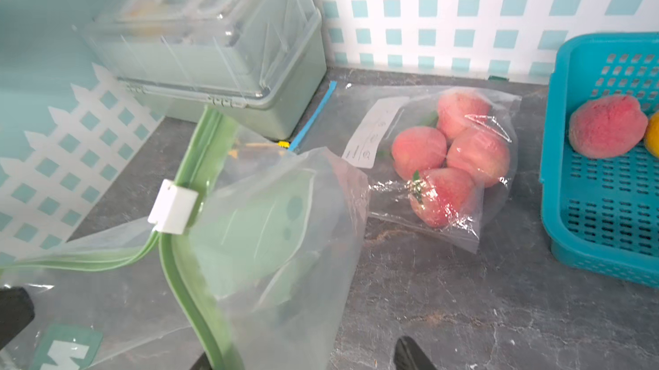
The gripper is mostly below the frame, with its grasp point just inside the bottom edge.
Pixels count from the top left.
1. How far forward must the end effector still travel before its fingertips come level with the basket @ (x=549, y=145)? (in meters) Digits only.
0.229
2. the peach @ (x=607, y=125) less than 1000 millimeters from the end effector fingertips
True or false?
True
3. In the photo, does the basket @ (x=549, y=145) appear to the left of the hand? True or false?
False
